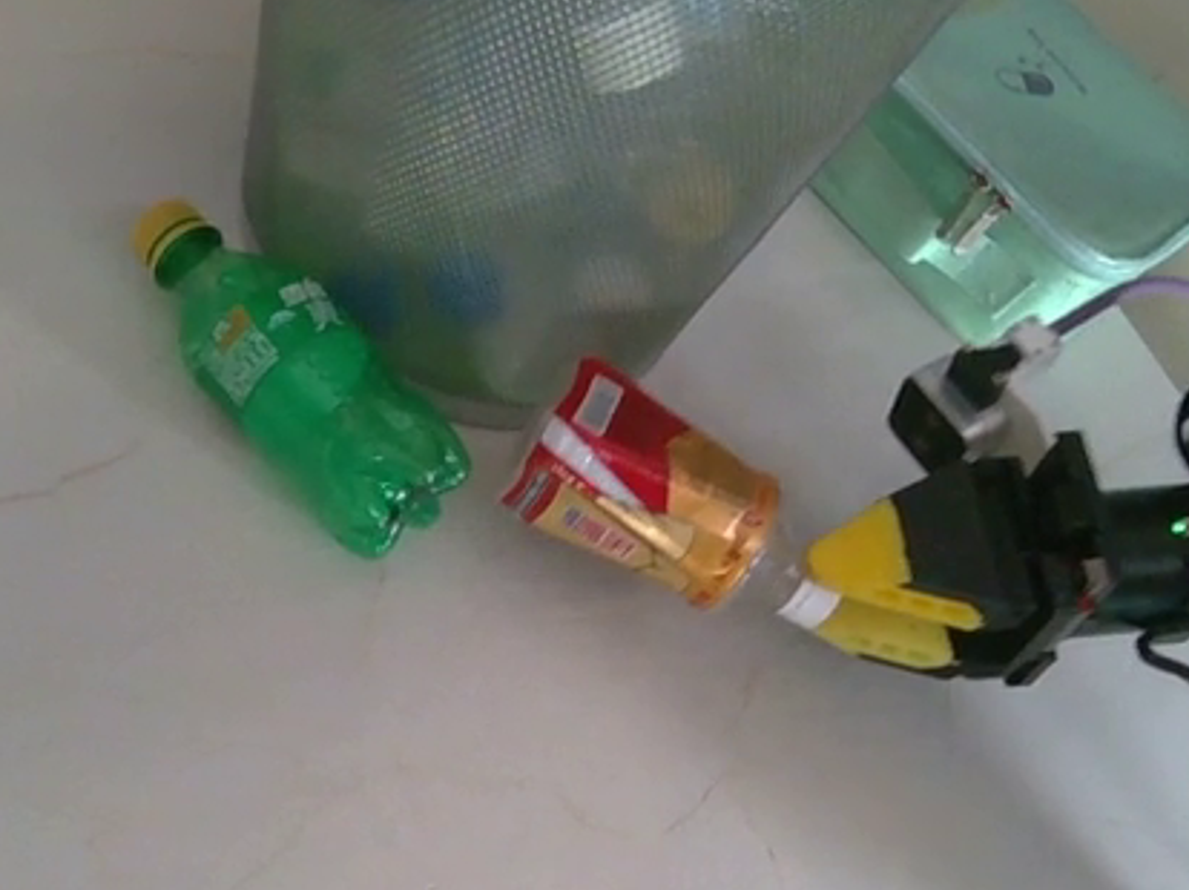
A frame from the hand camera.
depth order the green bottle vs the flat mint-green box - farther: The flat mint-green box
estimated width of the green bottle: 5.7 cm
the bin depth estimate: 35.8 cm
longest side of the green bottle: 16.4 cm
